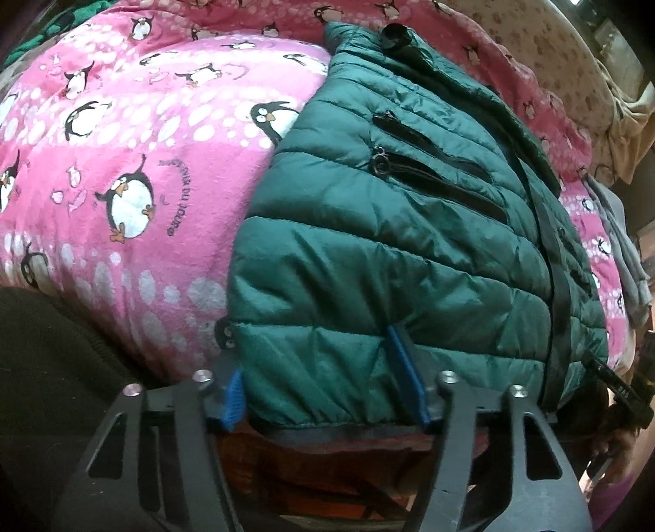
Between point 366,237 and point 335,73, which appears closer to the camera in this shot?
point 366,237

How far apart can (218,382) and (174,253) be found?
0.225ft

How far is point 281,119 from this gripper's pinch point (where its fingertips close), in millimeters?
137

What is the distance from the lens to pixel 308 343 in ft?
0.319

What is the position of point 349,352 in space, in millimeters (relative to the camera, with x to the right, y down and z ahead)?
(10, 35, 100)

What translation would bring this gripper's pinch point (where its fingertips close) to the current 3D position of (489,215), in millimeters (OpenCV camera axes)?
(110, -70, 10)

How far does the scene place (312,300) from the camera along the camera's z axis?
99 mm

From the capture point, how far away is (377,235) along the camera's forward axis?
0.110 m

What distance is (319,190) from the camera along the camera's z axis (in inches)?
4.33

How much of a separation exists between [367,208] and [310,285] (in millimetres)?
44

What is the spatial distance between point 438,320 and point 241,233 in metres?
0.099

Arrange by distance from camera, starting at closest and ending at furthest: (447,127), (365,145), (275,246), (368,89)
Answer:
(275,246) → (365,145) → (368,89) → (447,127)

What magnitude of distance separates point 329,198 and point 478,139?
191mm

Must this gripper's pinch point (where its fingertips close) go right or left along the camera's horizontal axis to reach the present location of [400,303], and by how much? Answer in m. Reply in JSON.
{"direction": "right", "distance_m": 0.034}

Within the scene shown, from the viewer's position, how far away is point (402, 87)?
184 millimetres

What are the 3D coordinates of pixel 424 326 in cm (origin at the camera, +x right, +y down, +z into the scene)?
(4.7, 2.7, 11.0)

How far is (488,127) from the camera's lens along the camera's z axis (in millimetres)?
238

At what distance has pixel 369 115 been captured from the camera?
148mm

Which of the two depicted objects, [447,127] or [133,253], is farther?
[447,127]

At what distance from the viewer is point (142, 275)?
0.106 meters

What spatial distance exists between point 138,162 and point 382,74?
8.83 inches

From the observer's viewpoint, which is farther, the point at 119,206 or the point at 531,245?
the point at 531,245

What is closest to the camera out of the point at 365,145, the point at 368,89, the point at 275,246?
the point at 275,246

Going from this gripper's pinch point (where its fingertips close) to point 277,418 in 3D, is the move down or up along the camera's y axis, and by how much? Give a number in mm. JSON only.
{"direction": "down", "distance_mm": 26}

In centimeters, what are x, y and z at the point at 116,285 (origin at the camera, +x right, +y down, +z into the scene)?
(-11.4, 0.9, 10.4)

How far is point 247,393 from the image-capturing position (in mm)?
89

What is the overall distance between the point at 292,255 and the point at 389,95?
6.81 inches
